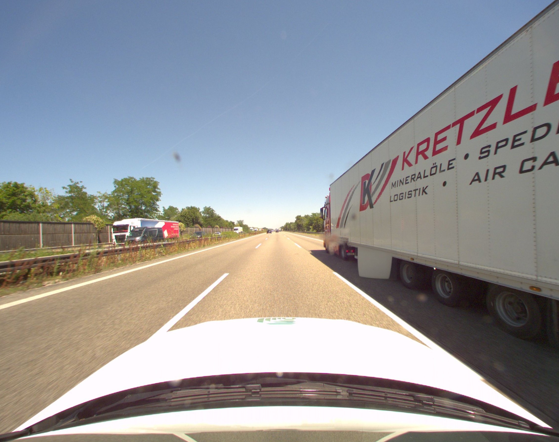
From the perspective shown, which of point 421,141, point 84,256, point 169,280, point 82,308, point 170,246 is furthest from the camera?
point 170,246

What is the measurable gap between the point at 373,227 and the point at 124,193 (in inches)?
2215

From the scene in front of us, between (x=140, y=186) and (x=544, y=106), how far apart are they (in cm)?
5806

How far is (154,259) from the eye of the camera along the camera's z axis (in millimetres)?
12552

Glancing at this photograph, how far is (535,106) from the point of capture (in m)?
2.93

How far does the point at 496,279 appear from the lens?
341 centimetres

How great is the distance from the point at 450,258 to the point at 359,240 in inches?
183

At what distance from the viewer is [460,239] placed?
13.4ft

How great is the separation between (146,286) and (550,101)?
814 centimetres

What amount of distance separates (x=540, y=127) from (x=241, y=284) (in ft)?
19.7

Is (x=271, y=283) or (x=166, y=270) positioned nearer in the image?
(x=271, y=283)

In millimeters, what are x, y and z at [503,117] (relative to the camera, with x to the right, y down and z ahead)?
(3001, -1366, 3321)

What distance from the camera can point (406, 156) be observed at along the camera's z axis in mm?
5724

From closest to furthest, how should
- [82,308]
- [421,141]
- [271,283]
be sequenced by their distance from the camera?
[82,308], [421,141], [271,283]

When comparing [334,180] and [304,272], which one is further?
[334,180]

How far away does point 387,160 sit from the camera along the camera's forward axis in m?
6.70

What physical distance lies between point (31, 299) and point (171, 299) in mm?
3205

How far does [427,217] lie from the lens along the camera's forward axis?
4945mm

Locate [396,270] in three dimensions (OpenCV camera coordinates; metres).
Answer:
(3.07, 1.30, 6.34)

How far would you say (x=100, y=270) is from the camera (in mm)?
8940

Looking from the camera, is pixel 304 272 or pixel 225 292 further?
pixel 304 272

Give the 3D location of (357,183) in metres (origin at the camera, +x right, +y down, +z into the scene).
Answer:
(2.92, -1.38, 9.10)

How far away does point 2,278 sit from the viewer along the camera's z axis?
24.2ft
